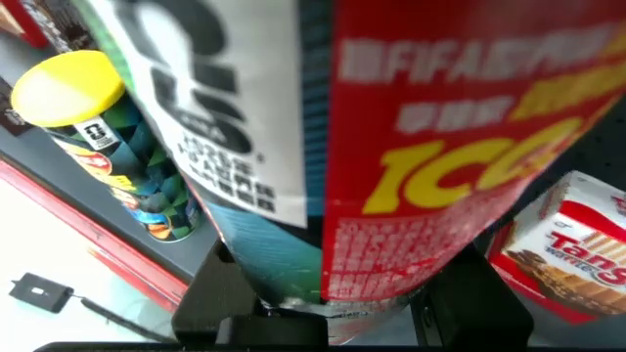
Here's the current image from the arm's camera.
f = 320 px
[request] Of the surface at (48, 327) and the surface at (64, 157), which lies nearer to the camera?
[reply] The surface at (64, 157).
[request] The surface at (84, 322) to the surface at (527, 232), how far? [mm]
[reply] 1894 mm.
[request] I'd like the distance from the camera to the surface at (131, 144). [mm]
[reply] 243 mm.
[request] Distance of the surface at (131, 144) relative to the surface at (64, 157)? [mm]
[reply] 300 mm.
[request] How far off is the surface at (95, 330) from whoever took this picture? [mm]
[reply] 1502 mm.
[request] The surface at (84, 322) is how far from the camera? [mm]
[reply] 1522 mm.
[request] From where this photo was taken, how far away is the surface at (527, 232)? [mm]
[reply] 290 mm.
